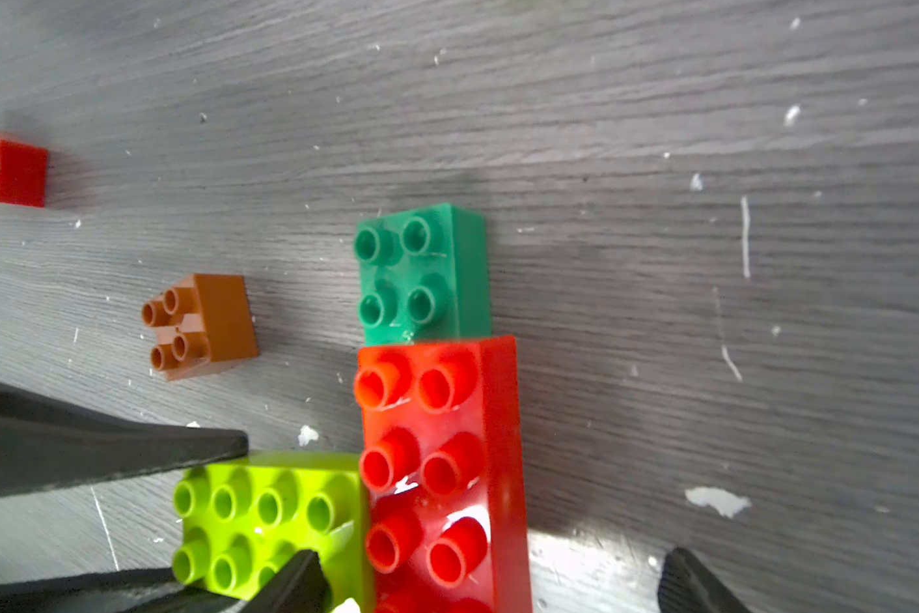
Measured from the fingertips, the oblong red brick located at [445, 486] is 22 millimeters away.
